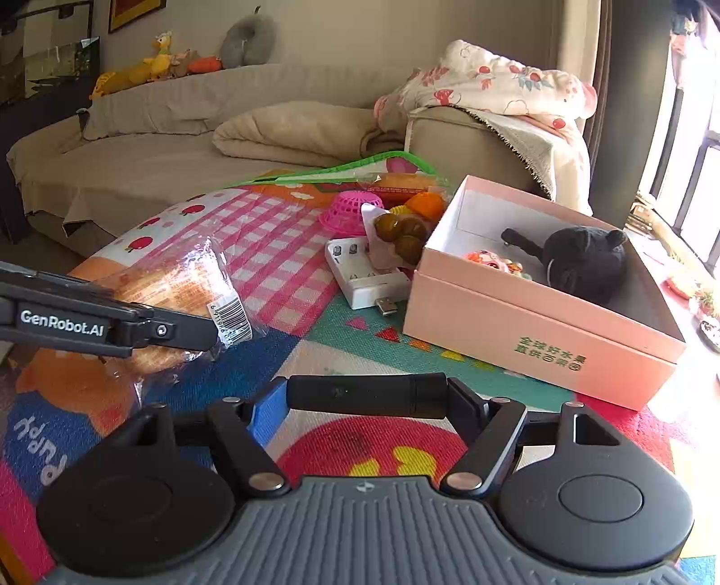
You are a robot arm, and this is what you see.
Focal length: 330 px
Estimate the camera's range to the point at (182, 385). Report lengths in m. 0.177 m
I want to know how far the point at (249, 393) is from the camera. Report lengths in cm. 18.1 cm
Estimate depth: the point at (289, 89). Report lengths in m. 1.009 m
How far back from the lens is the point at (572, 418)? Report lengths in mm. 76 mm
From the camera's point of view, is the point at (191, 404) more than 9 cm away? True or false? true
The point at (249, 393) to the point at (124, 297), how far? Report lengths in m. 0.089 m
